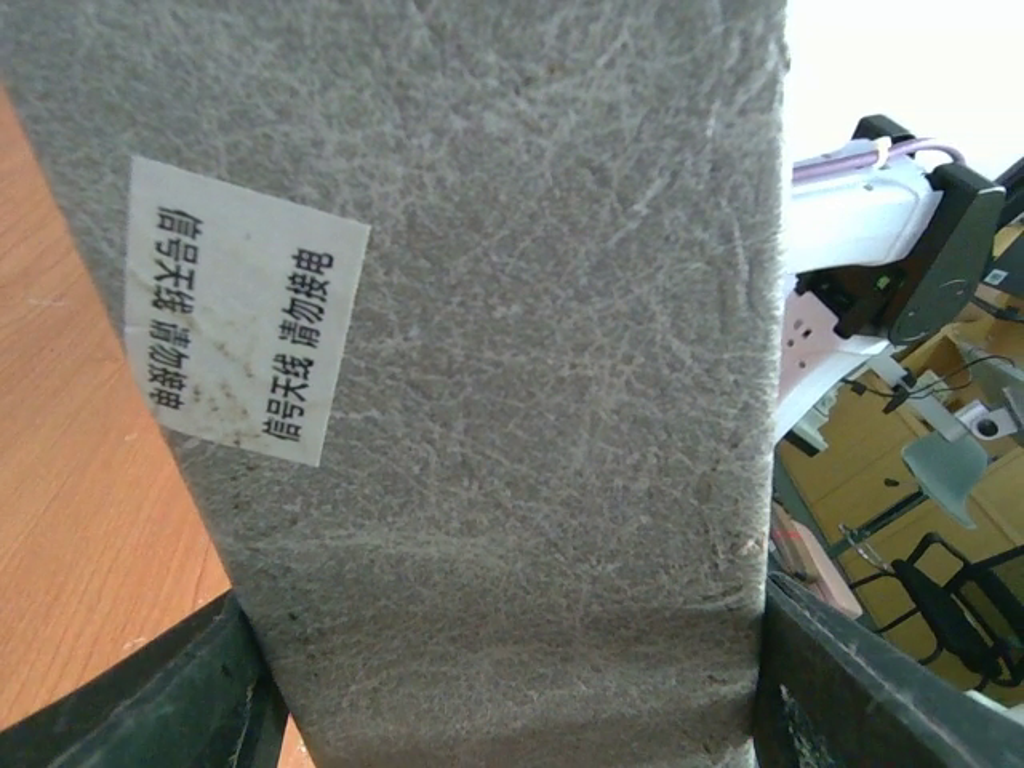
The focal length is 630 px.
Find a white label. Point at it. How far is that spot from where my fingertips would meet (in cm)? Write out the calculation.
Where the fingertips would meet: pixel (515, 615), depth ≈ 9.5 cm
White label: pixel (240, 276), depth ≈ 6.0 cm
Ahead = object depth − fingertip depth = 6.0 − 9.5 = -3.5 cm
Right of the fingertips ≈ -2.7 cm
Down from the fingertips ≈ -4.5 cm
Total distance = √(ahead² + right² + down²) = √((-3.5)² + (-2.7)² + (-4.5)²) = 6.3 cm
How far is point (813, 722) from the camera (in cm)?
7.8
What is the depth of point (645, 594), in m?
0.076
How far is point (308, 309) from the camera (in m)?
0.062
